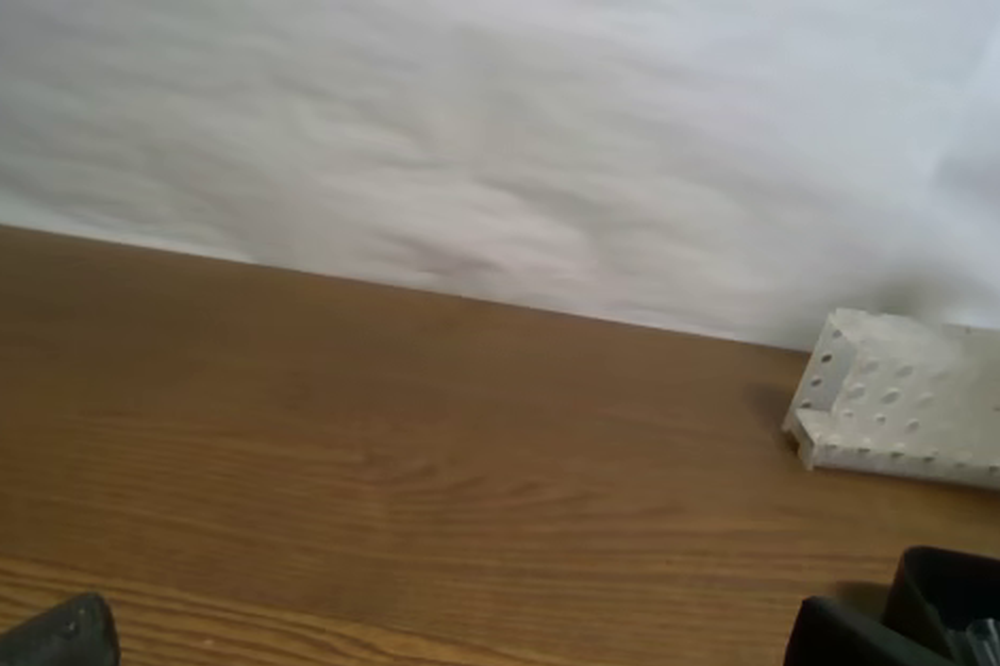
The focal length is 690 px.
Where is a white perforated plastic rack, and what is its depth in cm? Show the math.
Location: (988, 407)
Edge pixels: (952, 482), (973, 330)
Apparent size = sqrt((973 - 952)^2 + (482 - 330)^2) = 153 px
True size ≈ 10.0 cm
Depth = focal length * true size / apparent size = 690 * 10.0 / 153 = 45.1 cm
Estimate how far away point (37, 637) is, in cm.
8.2
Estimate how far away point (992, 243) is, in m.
0.55
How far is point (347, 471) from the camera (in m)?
0.40
